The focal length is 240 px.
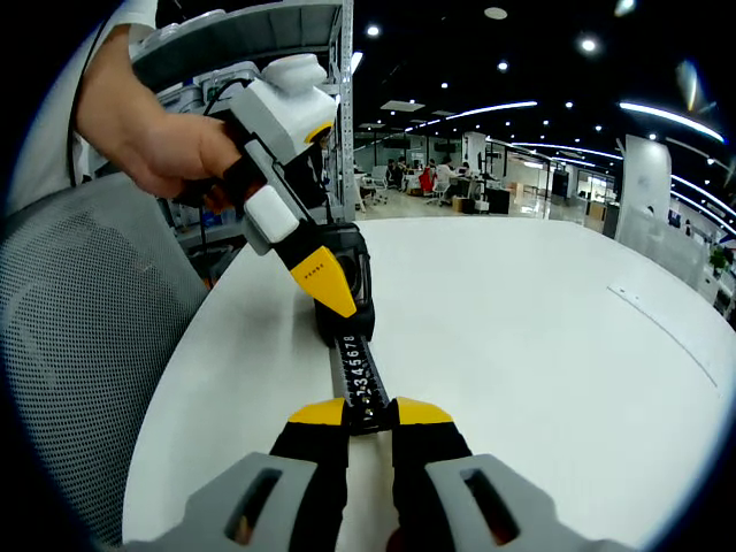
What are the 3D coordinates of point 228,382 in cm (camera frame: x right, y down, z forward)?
(-10.8, 7.3, 14.8)

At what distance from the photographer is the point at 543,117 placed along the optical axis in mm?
3558

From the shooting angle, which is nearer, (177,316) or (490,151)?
(177,316)

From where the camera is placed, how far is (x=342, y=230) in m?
0.184

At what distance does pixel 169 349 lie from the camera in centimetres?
18.3

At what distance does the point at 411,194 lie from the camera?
5368 millimetres

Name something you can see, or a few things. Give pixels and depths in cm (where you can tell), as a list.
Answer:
- mesh chair (92, 344)
- blade (359, 374): 13.9 cm
- case (360, 311): 18.0 cm

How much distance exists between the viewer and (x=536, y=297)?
0.241m

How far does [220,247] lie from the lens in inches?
53.11

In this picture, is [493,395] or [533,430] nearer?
[533,430]

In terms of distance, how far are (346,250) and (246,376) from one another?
123 mm

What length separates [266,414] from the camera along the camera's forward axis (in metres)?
0.128

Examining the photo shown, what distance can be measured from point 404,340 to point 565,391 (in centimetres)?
13.8

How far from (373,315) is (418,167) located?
20.148ft

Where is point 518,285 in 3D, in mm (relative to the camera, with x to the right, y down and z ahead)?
(183, 2, 267)

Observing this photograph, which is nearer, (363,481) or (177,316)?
(363,481)

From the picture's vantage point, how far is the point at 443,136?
527.9 cm

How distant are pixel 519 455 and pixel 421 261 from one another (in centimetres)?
27.9
